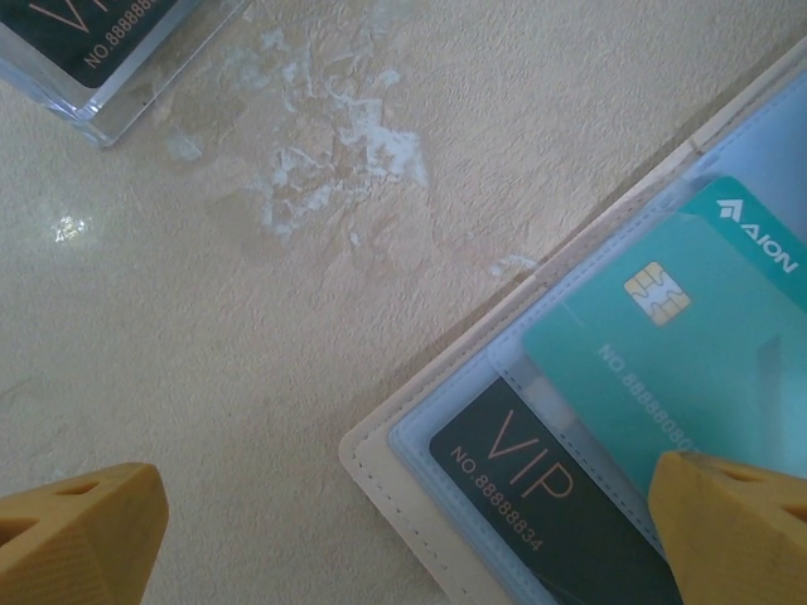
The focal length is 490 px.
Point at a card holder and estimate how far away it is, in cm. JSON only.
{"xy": [378, 460], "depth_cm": 11.2}
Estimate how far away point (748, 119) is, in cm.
10.7
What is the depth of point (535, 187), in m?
0.112
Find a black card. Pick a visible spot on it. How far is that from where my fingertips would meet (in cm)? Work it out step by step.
Where the fingertips would meet: pixel (402, 478), depth ≈ 9.4 cm
Black card: pixel (530, 485), depth ≈ 10.4 cm
Ahead = object depth - fingertip depth = 10.4 - 9.4 = 1.0 cm
Right of the fingertips ≈ 2.7 cm
Down from the fingertips ≈ 0.5 cm
Distance = √(ahead² + right² + down²) = √(1.0² + 2.7² + 0.5²) = 2.9 cm
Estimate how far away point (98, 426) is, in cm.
12.1
